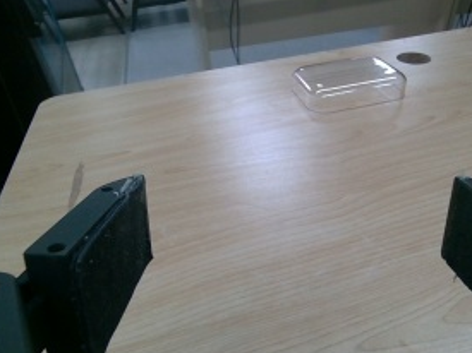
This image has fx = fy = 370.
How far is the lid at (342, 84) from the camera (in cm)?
47.2
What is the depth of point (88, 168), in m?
0.406
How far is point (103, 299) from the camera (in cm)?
7.6
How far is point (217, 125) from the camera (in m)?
0.459
